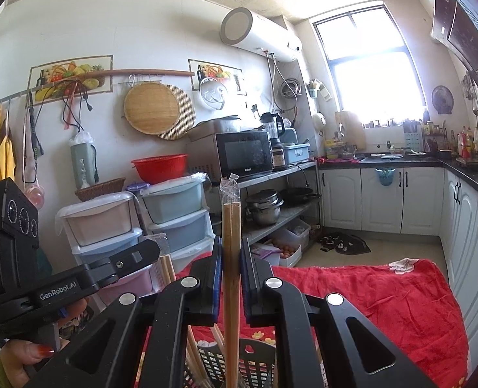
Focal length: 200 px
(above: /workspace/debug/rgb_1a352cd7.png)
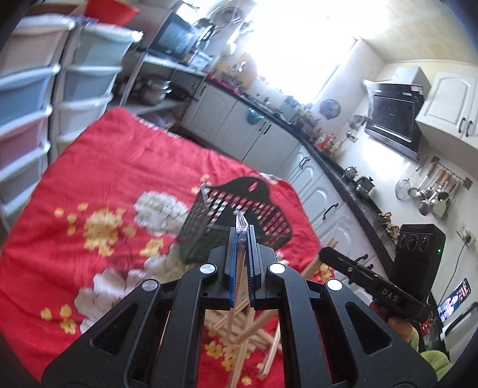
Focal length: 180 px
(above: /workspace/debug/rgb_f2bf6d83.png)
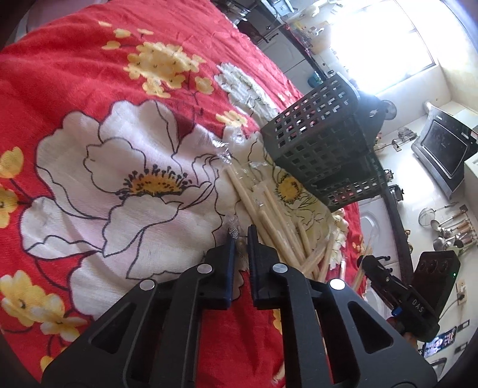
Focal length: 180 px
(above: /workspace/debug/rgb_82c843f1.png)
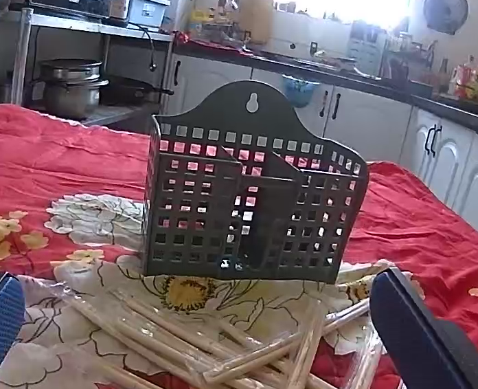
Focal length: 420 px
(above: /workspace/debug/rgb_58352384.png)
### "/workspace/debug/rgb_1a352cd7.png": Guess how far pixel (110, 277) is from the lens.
Looks like 10.8 centimetres.

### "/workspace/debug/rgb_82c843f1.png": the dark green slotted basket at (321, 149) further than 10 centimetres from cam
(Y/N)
Y

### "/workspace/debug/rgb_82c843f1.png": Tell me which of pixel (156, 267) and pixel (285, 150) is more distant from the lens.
I think pixel (285, 150).

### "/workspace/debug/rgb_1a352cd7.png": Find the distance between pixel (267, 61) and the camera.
I'd estimate 191.9 centimetres.

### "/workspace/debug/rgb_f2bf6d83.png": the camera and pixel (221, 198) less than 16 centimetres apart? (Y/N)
N

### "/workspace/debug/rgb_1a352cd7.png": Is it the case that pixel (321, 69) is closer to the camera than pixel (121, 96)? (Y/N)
N

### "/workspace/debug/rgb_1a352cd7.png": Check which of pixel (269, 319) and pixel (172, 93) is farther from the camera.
Looks like pixel (172, 93).

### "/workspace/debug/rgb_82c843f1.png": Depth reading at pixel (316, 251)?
I'd say 19.5 centimetres.

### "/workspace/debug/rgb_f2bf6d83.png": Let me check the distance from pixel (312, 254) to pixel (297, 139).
Around 167.9 centimetres, point to point.

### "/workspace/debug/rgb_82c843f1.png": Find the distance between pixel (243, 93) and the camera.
Around 20.9 centimetres.

